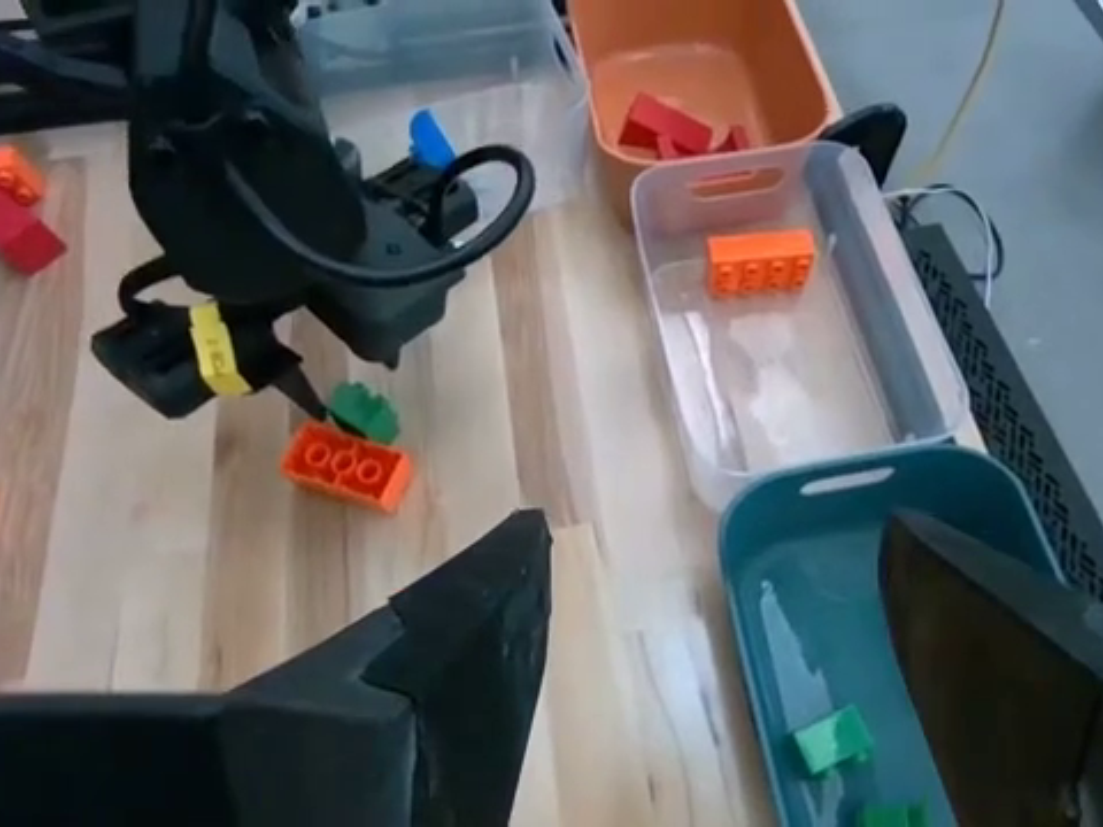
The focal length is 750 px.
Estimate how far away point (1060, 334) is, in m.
1.50
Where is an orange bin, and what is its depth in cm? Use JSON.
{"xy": [713, 56], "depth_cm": 58.0}
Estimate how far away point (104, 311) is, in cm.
47.9
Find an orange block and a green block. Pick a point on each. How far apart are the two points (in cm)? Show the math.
Orange block: pixel (345, 467), depth ≈ 42.0 cm
Green block: pixel (361, 410), depth ≈ 42.3 cm
Difference in the image plane ≈ 3.4 cm
Depth difference = 42.3 - 42.0 = 0.3 cm
Straight-line distance = √(difference in the image plane² + depth difference²) = √(3.4² + 0.3²) = 3.4 cm
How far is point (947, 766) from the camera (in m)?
0.09
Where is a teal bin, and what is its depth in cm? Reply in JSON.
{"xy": [805, 520], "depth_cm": 39.3}
